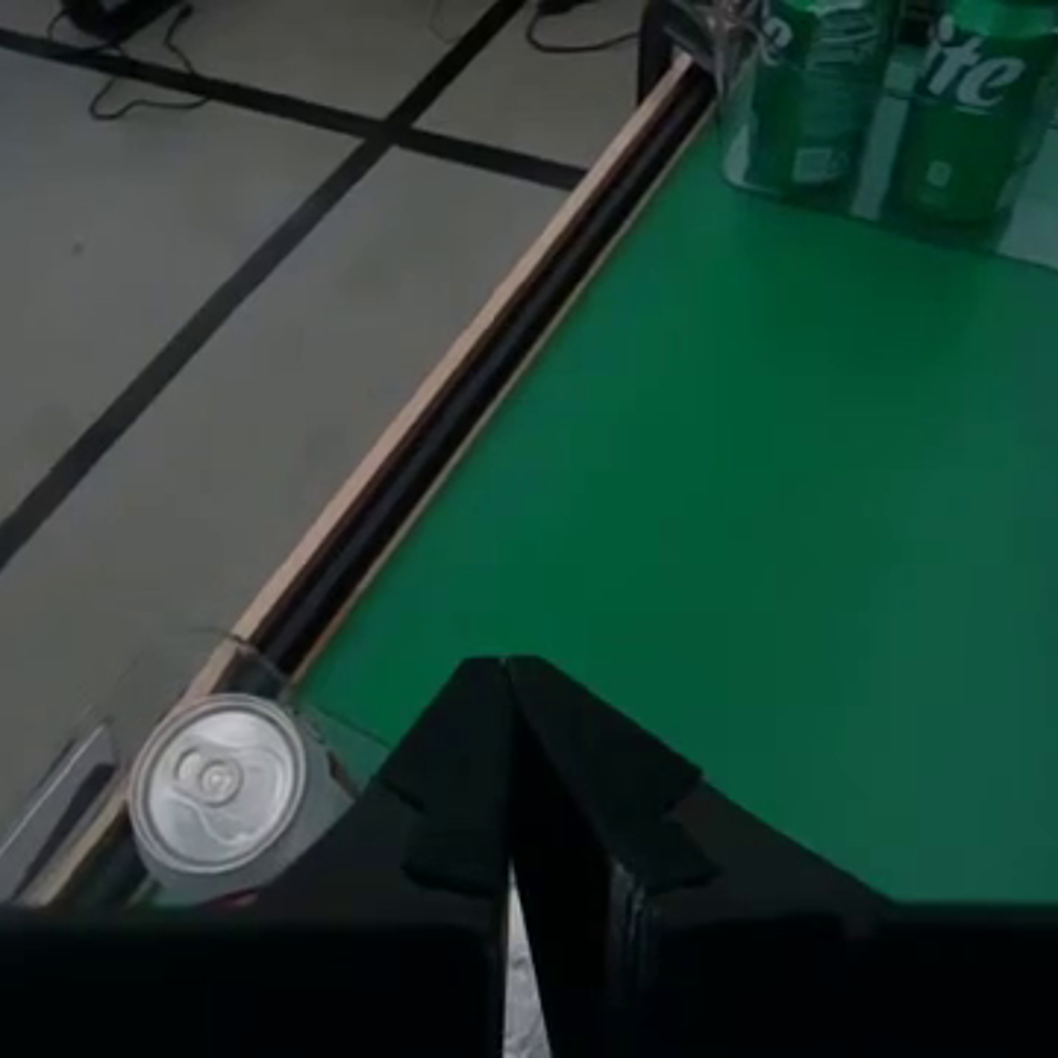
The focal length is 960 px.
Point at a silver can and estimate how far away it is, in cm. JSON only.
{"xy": [239, 794], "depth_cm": 26.7}
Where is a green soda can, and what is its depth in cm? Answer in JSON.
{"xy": [971, 121], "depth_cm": 44.7}
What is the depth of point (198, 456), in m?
1.691
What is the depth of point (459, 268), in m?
1.816
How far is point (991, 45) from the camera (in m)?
0.419
